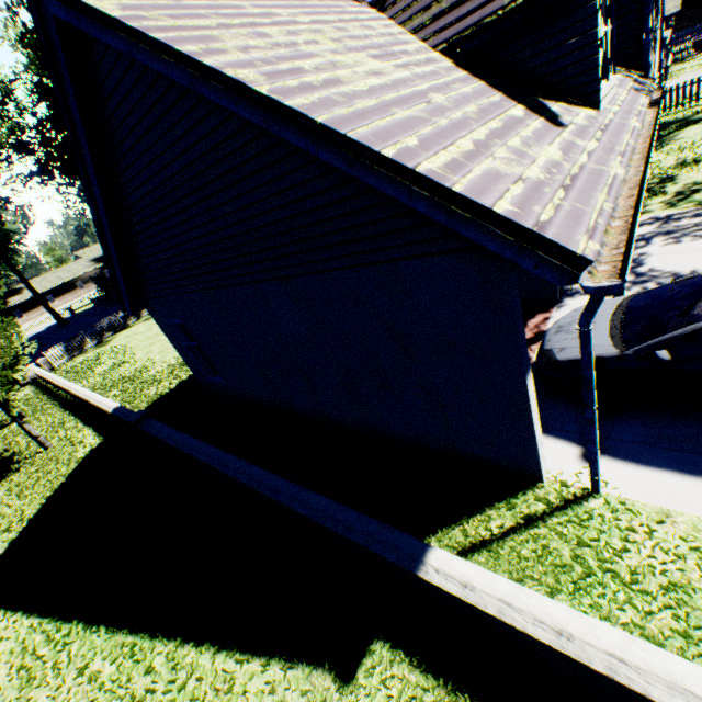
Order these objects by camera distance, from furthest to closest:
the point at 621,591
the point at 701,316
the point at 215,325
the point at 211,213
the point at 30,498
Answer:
the point at 30,498 → the point at 215,325 → the point at 211,213 → the point at 701,316 → the point at 621,591

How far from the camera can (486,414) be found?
4.73 meters

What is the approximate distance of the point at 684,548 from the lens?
12.3ft

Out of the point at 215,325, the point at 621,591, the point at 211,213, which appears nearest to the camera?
the point at 621,591

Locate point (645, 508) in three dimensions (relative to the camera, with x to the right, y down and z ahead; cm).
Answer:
(352, 188, 420)

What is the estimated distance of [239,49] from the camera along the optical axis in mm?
3820

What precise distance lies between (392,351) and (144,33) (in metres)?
4.47

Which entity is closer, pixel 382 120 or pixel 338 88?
pixel 382 120

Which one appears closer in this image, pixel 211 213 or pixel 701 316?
pixel 701 316

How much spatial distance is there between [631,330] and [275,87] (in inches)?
218

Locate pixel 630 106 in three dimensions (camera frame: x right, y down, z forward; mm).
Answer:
(4809, -4204, 6047)

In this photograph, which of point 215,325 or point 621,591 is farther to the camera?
point 215,325

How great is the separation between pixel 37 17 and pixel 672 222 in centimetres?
1371

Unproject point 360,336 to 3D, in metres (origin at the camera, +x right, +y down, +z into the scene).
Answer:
(0.14, -0.22, 5.25)

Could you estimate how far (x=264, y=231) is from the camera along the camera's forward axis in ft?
16.7

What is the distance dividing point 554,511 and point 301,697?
3696 mm

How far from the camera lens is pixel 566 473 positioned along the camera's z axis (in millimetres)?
4891

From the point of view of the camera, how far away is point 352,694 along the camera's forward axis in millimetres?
3766

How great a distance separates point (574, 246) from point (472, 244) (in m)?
1.01

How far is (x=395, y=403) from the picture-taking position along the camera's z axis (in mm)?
5762

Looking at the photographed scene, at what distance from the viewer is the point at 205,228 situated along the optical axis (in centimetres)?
588

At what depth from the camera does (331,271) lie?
4.79 meters

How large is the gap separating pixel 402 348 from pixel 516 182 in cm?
243
